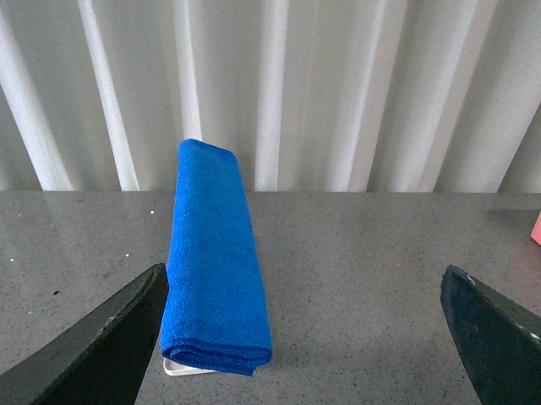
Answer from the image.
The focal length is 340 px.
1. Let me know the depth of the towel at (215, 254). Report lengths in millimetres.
The towel at (215, 254) has a depth from the camera of 339 mm.
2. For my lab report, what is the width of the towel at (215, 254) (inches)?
For the towel at (215, 254), the width is 3.7 in.
